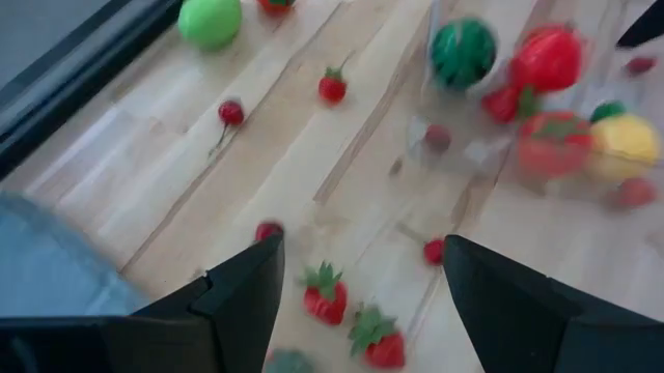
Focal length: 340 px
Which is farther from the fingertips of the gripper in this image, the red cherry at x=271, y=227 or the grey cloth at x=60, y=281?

The grey cloth.

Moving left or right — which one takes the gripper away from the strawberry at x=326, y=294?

Right.

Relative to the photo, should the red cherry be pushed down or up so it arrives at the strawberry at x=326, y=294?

Down.

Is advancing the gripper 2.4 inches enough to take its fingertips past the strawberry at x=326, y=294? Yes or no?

No.

